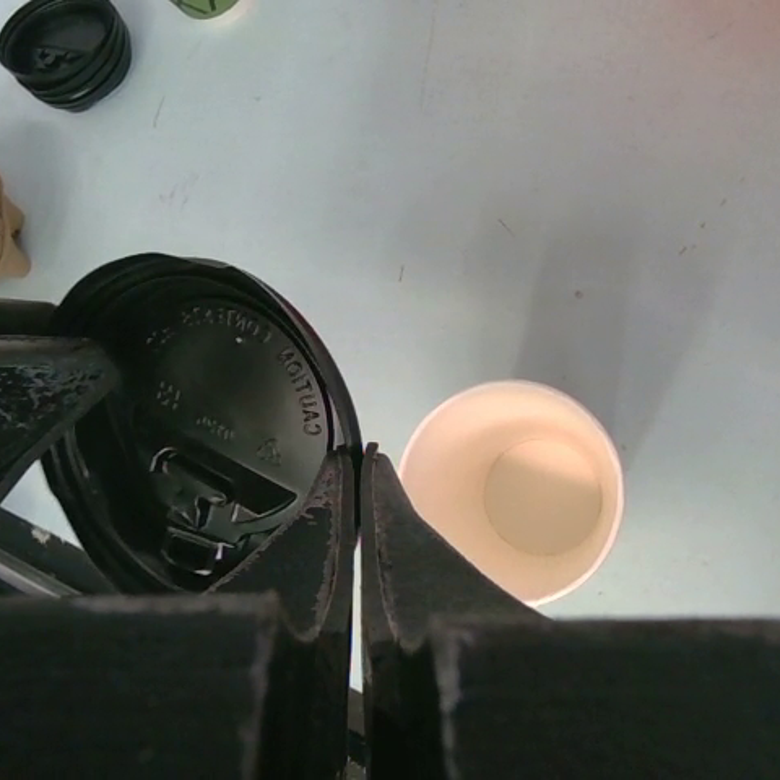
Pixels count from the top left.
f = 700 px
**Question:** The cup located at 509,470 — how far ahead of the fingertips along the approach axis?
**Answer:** 12.4 cm forward.

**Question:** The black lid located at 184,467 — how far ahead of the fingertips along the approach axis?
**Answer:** 1.1 cm forward.

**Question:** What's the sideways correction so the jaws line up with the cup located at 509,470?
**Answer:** Maybe 8.0 cm to the right.

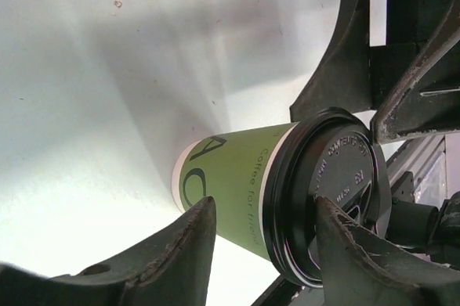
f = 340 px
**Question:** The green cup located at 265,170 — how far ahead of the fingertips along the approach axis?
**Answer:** 1.1 cm forward.

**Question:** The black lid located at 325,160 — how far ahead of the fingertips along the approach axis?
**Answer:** 1.2 cm forward.

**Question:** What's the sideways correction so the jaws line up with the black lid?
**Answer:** Maybe 2.6 cm to the right.

